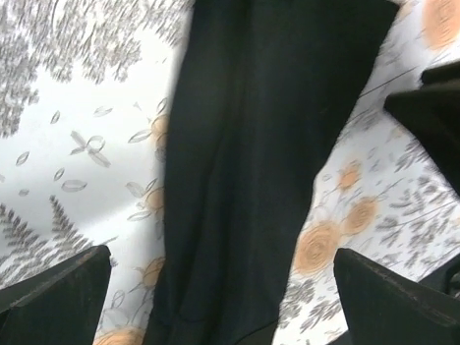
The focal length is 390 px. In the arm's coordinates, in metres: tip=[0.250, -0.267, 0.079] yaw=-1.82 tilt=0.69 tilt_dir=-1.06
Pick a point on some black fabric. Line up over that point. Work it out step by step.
Black fabric: at (286, 41)
Spot straight below the gripper: (167, 208)
Error right in the image ≈ 0.062 m
Error up in the image ≈ 0.076 m
Image right, in the arm's axes = (cos(yaw), sin(yaw)) = (cos(-1.82), sin(-1.82)) = (-0.247, -0.969)
Image up, in the arm's axes = (-sin(yaw), cos(yaw)) = (0.969, -0.247)
Move = error right × image right + error up × image up = 0.062 × (-0.247, -0.969) + 0.076 × (0.969, -0.247) = (0.058, -0.079) m
New position = tip + move = (0.250, -0.267) + (0.058, -0.079) = (0.308, -0.346) m
Distance to move = √(0.058² + (-0.079)²) = 0.098 m
Lined up already (within 0.02 m)? 0.098 ≥ 0.02, so no
